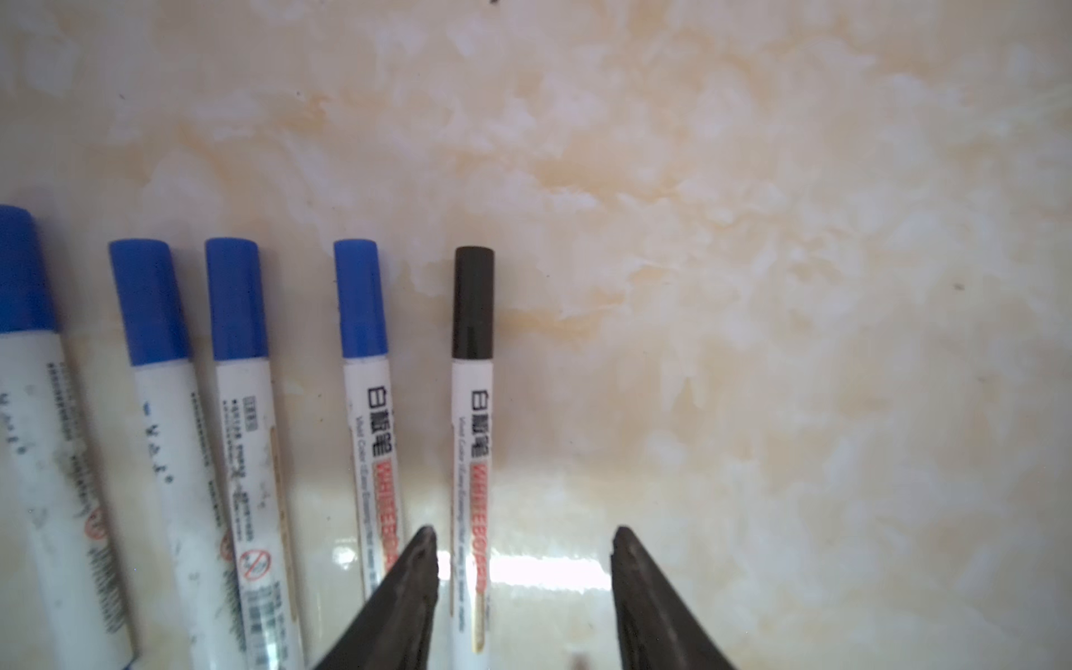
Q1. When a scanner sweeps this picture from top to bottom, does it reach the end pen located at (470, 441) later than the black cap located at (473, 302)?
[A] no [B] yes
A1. B

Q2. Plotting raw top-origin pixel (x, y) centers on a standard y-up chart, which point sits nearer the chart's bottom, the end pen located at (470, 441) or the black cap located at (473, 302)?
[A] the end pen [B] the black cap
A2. B

